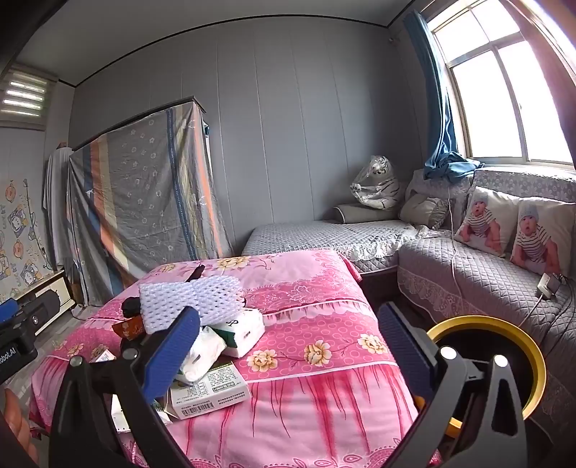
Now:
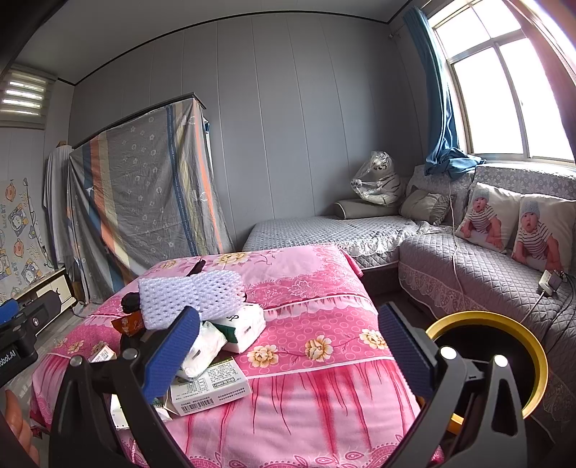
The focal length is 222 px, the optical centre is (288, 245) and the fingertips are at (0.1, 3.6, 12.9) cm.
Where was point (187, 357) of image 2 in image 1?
[187, 361]
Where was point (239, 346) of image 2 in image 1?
[238, 351]
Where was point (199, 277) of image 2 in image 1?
[199, 282]
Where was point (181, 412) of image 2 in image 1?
[182, 415]
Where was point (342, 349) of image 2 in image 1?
[341, 353]
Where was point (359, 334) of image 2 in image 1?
[357, 339]
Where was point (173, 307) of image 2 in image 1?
[173, 312]
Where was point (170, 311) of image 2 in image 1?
[170, 317]
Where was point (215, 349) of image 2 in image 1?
[214, 353]
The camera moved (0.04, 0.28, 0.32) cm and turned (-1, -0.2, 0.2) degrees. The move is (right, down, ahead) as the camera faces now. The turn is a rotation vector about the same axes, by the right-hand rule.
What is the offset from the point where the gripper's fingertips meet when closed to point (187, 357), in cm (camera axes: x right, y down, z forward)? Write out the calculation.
Same point in image 1: (187, 361)
Lens distortion: too large to triangulate
Estimated depth ≈ 21.0 cm
Right of the camera ≈ -11.4 cm
Down from the camera ≈ 12.7 cm
Offset = (right, down, depth) - fingertips = (-11.4, 12.7, 21.0) - (0.1, 3.6, 12.9) = (-11.5, 9.1, 8.1) cm
Between the fingers? no
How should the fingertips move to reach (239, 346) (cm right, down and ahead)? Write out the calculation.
Same point in image 1: (238, 351)
Lens distortion: too large to triangulate
Estimated depth ≈ 29.1 cm
Right of the camera ≈ -7.0 cm
Down from the camera ≈ 14.6 cm
Offset = (right, down, depth) - fingertips = (-7.0, 14.6, 29.1) - (0.1, 3.6, 12.9) = (-7.1, 11.0, 16.2) cm
Between the fingers? no
